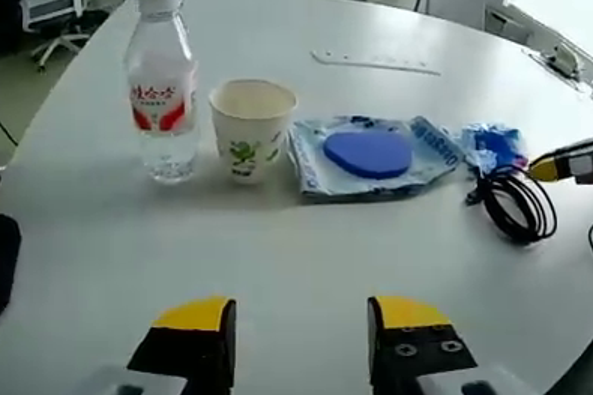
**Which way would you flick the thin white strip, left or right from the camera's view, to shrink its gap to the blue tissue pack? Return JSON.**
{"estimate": "right"}

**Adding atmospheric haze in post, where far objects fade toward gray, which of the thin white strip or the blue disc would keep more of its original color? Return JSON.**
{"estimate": "the blue disc"}

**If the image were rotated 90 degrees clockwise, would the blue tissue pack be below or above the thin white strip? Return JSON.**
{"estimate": "below"}

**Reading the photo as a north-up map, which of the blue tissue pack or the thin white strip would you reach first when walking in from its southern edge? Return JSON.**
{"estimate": "the blue tissue pack"}

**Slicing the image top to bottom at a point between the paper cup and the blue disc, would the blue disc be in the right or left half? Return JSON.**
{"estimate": "right"}

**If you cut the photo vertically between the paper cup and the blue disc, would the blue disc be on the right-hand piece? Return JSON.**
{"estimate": "yes"}

